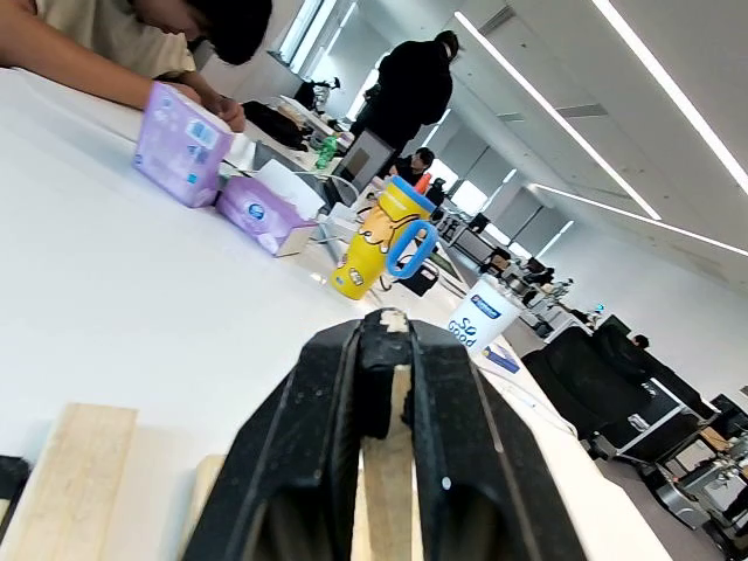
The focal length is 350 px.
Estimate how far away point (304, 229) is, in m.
0.570
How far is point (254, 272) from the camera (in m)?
0.472
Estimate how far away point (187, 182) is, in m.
0.484
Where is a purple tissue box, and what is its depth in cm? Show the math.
Location: (185, 140)
Edges: (169, 192), (194, 104)
Span in pixels = √((194 - 169)² + (192 - 104)²) = 91 px
Physical span ≈ 12.0 cm
Depth = focal length × physical span / span in pixels = 350 × 12.0 / 91 = 46.2 cm
